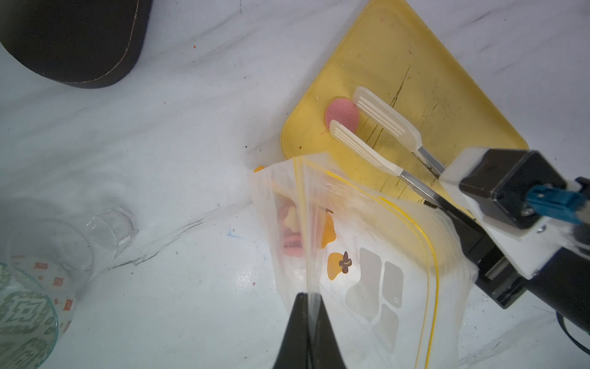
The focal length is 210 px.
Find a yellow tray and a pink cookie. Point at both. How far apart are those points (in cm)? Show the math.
Yellow tray: pixel (390, 57), depth ≈ 25.3 cm
Pink cookie: pixel (343, 112), depth ≈ 25.2 cm
Offset in the image plane ≈ 8.6 cm
Depth offset = 25.3 − 25.2 = 0.1 cm
Distance = √(offset in the image plane² + depth offset²) = √(8.6² + 0.1²) = 8.6 cm
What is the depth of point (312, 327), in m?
0.074
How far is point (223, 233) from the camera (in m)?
0.255
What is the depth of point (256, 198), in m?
0.253
